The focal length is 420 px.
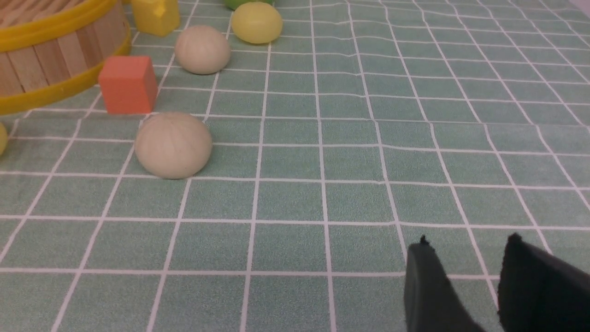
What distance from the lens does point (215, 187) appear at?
0.292 m

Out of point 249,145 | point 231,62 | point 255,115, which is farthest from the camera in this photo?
point 231,62

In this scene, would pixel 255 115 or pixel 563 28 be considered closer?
pixel 255 115

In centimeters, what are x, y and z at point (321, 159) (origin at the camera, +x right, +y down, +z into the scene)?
(1.4, -1.1, 31.9)

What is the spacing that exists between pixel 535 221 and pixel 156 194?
25.8 cm

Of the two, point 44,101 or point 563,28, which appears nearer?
point 44,101

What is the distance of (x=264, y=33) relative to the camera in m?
0.436

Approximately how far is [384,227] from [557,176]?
150 mm

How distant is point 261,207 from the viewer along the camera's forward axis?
0.919ft

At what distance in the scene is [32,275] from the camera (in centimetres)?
23.5

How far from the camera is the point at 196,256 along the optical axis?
0.817ft

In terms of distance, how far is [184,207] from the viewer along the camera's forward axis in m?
0.277

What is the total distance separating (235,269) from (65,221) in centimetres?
11.4

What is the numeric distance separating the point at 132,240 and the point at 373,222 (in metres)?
0.152

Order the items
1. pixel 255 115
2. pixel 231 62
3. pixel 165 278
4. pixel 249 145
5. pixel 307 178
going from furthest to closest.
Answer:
pixel 231 62 > pixel 255 115 > pixel 249 145 > pixel 307 178 > pixel 165 278

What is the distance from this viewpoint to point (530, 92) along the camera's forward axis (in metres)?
0.408

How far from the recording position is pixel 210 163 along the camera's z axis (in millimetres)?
310

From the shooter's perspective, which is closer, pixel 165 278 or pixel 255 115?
pixel 165 278

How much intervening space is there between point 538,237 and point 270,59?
0.954 feet

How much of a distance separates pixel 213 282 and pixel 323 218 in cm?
8.2

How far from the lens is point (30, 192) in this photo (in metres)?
0.280

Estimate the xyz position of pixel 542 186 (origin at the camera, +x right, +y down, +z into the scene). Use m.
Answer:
(0.176, 0.009, 0.310)

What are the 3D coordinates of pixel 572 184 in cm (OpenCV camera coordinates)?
(20.0, 0.8, 31.2)
